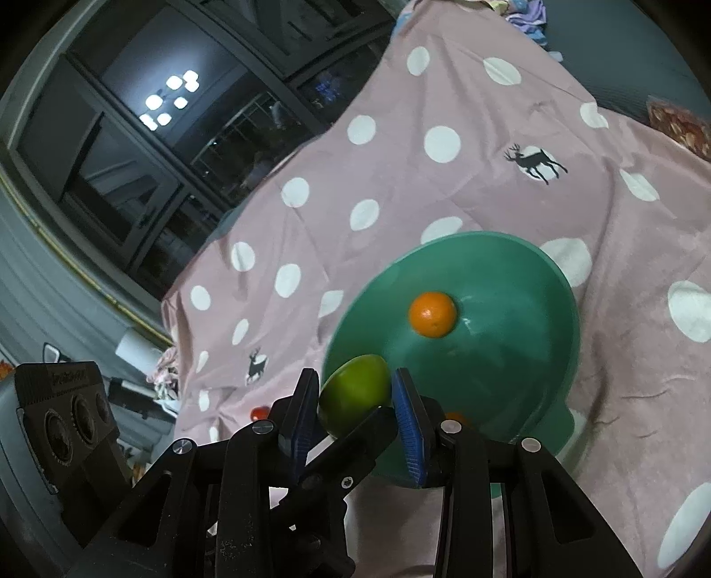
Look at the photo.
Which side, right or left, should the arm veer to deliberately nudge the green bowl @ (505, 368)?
right
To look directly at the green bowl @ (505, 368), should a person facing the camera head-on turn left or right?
left
